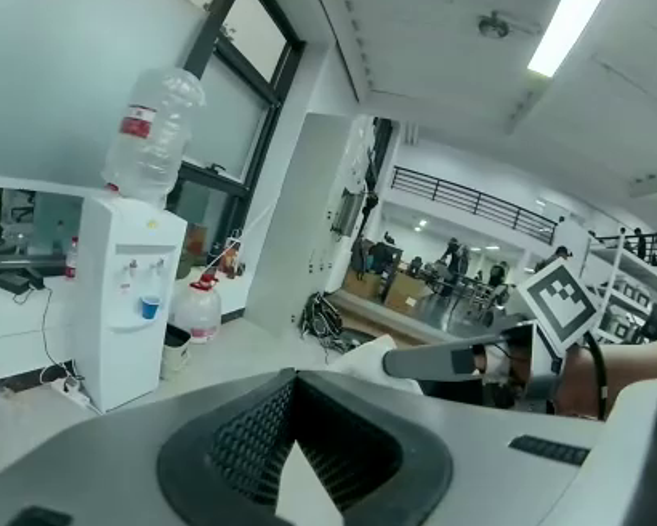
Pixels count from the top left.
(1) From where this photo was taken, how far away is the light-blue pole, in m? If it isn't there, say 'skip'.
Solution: skip
(2) Estimate, in the real 3D scene, the distance from the point at (343,71) to the point at (499,215). Measure in m.
Solution: around 7.51 m
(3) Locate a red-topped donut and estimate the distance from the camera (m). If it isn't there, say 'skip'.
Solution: skip
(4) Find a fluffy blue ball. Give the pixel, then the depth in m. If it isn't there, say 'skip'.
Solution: skip
(5) What's the depth of the blue cup in this frame, in m? If it isn't there, say 'skip'.
Solution: around 0.74 m
